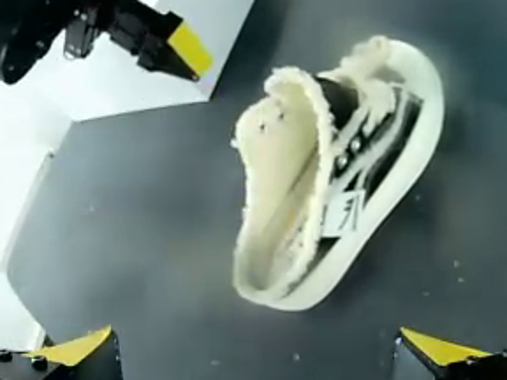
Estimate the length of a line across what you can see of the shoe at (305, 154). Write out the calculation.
Real size: about 13.7 cm
Edge pixels: (247, 110), (385, 215)
Size in the image = sqrt((385 - 247)^2 + (215 - 110)^2) = 173 px
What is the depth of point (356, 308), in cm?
27.9
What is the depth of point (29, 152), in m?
1.376
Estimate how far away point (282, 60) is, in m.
0.439
